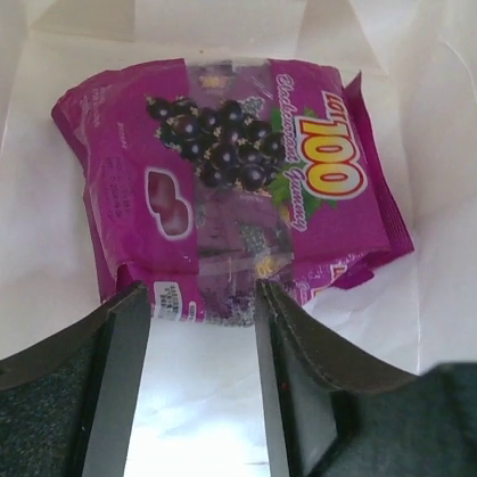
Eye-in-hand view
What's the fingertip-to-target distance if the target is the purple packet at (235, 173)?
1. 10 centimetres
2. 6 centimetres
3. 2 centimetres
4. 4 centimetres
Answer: 1.
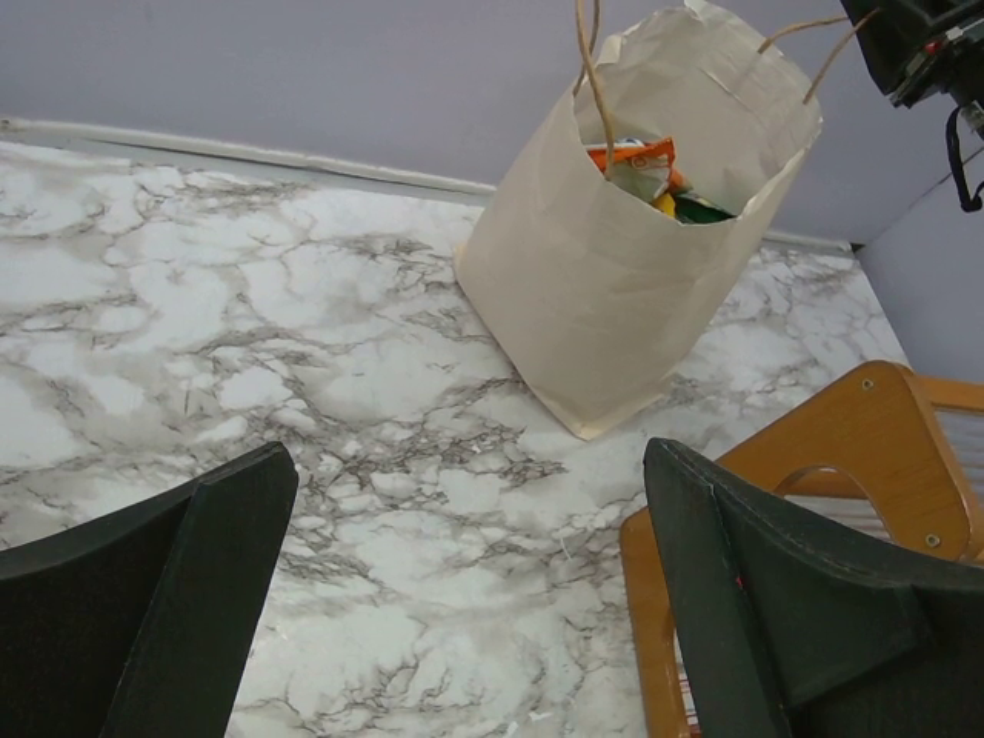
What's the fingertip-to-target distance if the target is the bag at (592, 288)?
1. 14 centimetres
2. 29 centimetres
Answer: 2.
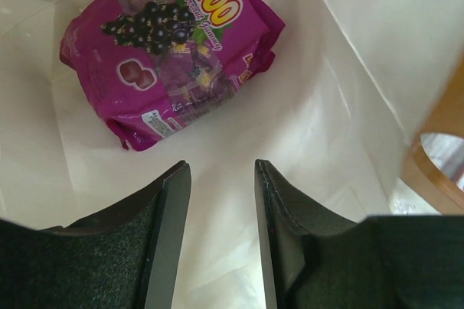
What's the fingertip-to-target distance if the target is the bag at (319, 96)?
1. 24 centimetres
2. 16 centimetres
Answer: 2.
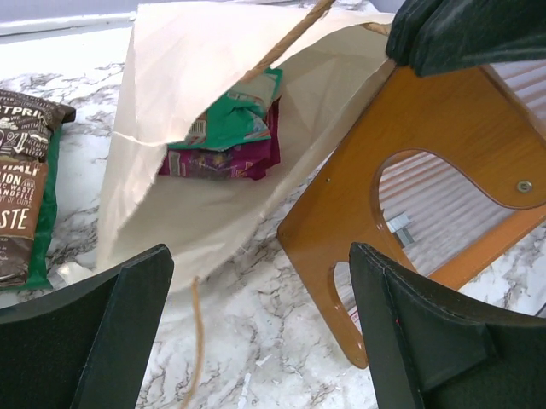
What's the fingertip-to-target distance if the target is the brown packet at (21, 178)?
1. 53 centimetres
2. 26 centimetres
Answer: 2.
